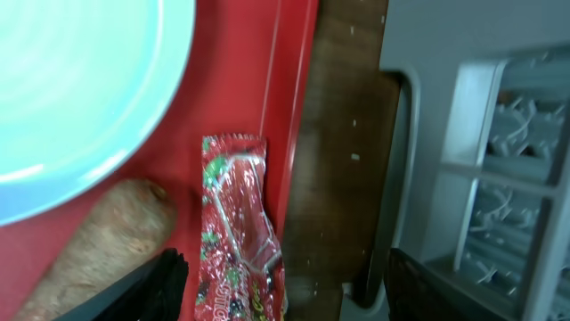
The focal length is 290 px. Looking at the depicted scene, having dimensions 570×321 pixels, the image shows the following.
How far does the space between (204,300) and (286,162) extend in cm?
9.1

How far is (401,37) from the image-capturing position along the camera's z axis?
15.8 centimetres

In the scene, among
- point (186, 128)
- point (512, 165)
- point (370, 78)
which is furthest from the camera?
point (370, 78)

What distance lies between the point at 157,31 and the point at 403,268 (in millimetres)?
131

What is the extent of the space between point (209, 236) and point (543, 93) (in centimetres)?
15.7

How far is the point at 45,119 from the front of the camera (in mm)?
120

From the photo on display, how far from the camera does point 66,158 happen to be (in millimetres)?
120

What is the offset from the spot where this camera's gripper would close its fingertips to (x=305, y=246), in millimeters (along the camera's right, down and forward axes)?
(13, 20, 89)

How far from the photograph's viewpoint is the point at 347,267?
20.0cm

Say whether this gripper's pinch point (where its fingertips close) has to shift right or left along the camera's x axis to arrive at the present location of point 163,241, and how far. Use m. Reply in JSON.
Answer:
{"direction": "left", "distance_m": 0.051}

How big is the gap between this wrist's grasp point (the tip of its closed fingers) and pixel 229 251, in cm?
7.0

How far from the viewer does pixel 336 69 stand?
0.554 feet

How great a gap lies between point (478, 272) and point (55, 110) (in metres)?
0.197

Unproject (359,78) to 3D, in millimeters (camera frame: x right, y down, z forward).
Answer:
(45, -50, 175)

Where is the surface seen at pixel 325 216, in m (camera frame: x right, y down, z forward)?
(0.026, 0.035, 0.185)

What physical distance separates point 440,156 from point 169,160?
133mm

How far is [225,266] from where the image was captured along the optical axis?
15.9 cm

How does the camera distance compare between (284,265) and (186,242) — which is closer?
(186,242)

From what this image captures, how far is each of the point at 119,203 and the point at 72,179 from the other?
24mm

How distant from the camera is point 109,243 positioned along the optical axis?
111mm

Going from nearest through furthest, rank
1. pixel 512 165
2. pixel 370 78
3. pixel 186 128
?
pixel 512 165, pixel 186 128, pixel 370 78

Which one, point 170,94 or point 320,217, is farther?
point 320,217

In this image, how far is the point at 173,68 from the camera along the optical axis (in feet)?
0.400

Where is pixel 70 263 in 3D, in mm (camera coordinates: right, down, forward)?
(-83, 40, 111)

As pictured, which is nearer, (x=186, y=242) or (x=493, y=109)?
(x=493, y=109)

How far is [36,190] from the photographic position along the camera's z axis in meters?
0.114

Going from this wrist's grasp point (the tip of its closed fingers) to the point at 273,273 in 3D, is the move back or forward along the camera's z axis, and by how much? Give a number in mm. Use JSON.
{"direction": "forward", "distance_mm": 66}
